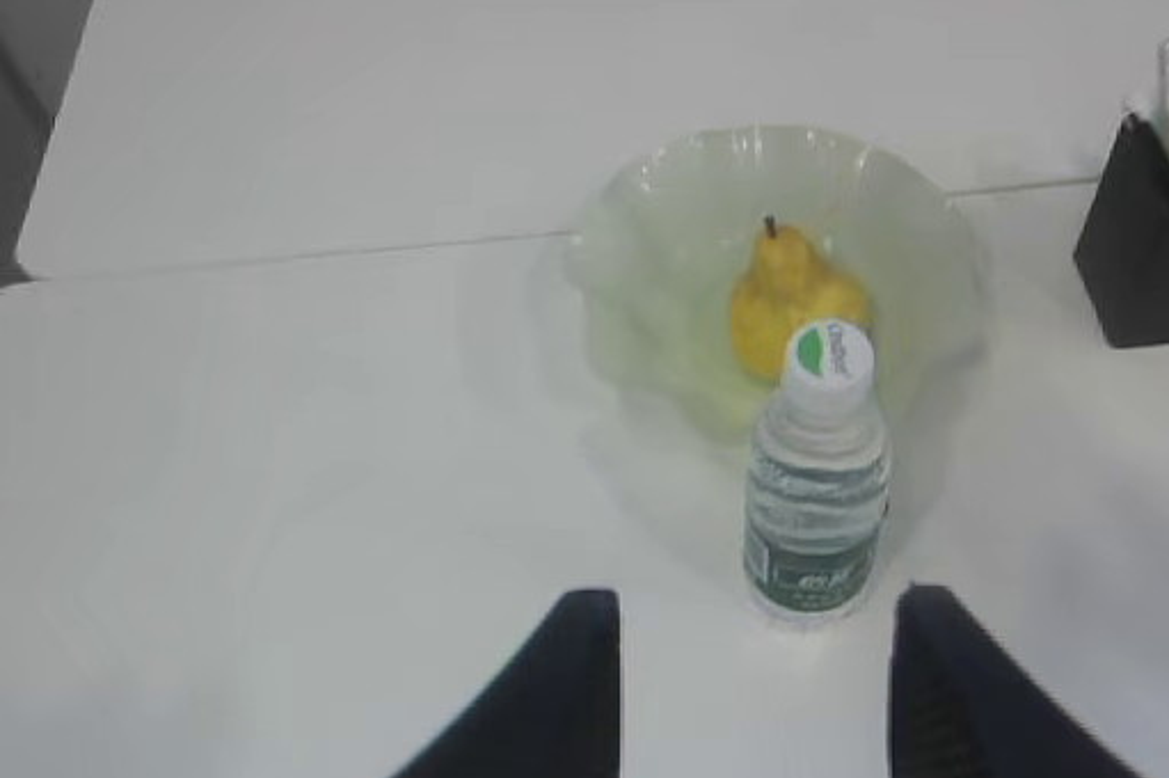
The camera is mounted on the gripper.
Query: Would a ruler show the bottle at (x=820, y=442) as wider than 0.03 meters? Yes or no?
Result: Yes.
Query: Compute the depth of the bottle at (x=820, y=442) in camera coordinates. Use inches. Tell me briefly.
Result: Seen from the camera, the bottle at (x=820, y=442) lies at a depth of 16.0 inches.
